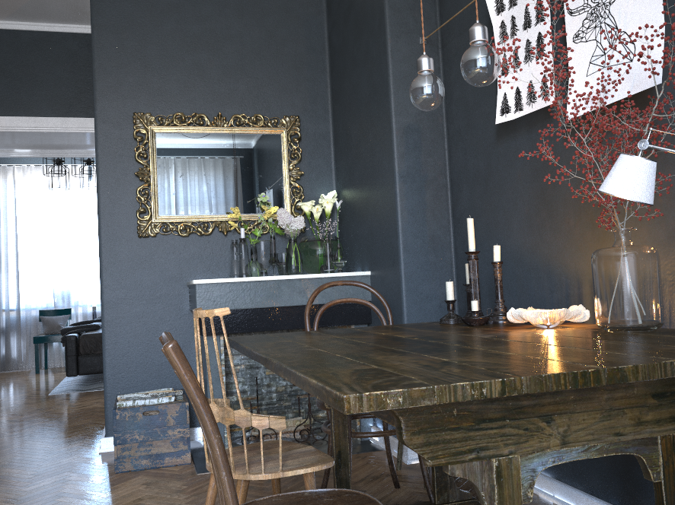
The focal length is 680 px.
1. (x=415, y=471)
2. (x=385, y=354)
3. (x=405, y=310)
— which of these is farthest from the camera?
(x=405, y=310)

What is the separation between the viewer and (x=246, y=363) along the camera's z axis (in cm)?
422

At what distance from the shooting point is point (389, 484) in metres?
3.02

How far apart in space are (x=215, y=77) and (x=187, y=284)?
4.40ft

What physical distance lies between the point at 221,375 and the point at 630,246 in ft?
3.95

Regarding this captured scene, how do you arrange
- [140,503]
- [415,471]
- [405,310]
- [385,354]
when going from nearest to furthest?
[385,354] → [140,503] → [415,471] → [405,310]

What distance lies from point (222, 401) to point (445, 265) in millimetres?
1587

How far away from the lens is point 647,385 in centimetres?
141

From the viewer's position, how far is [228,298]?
12.0 ft

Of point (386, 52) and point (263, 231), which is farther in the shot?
point (263, 231)

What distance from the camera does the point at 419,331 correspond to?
233cm

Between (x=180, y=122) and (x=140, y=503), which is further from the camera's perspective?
(x=180, y=122)

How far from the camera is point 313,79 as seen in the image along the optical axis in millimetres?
4503

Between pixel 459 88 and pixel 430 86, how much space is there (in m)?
1.39

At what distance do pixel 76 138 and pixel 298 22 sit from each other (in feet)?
7.37

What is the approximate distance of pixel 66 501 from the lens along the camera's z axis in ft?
9.98

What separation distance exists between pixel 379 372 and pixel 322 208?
292cm

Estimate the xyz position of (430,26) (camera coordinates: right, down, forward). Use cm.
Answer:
(49, -119, 354)

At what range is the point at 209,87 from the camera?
4311mm

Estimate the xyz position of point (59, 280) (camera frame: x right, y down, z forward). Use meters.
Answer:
(-3.80, 0.38, 9.28)

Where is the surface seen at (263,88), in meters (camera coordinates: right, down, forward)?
(-0.48, -1.07, 4.41)

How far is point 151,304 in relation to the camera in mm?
4133
